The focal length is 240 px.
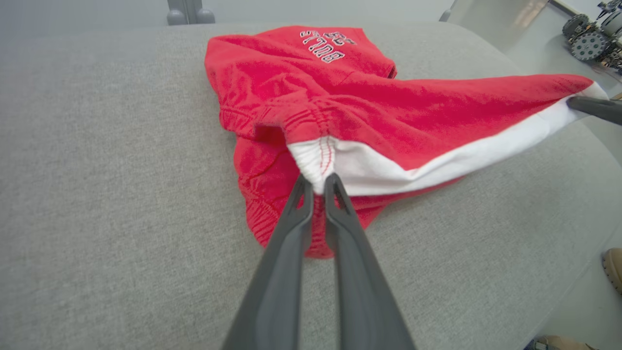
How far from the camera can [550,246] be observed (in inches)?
9.48

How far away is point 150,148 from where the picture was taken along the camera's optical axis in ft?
0.617

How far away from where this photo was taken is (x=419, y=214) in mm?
211

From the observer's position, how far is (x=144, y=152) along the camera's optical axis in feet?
0.606

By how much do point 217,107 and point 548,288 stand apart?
37.0cm

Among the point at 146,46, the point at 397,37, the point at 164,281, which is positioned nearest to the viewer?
the point at 164,281

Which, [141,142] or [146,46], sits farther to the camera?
[146,46]

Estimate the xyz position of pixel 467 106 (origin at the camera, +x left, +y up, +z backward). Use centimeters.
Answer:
(-14.6, 5.7, -21.6)

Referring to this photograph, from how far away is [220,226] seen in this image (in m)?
0.169

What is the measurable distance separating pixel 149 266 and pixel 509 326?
0.284 meters

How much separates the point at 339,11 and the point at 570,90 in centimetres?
69.0

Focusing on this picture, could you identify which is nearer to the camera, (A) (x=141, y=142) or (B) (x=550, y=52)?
(A) (x=141, y=142)

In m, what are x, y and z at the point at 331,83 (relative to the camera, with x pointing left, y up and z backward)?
(-0.021, 0.082, -0.231)

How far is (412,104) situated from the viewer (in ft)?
0.746

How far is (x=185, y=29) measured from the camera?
0.292 m

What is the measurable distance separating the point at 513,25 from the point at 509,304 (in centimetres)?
290.4

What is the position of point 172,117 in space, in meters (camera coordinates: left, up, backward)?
(0.122, 0.045, -0.208)

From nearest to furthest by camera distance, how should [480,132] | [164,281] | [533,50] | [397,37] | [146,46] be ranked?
[164,281] < [480,132] < [146,46] < [397,37] < [533,50]

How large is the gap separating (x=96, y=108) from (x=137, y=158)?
69 mm

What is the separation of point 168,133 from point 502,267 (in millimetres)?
321

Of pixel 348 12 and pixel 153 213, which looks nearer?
pixel 153 213

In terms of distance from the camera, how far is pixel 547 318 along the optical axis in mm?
209

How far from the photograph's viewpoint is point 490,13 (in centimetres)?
212.7
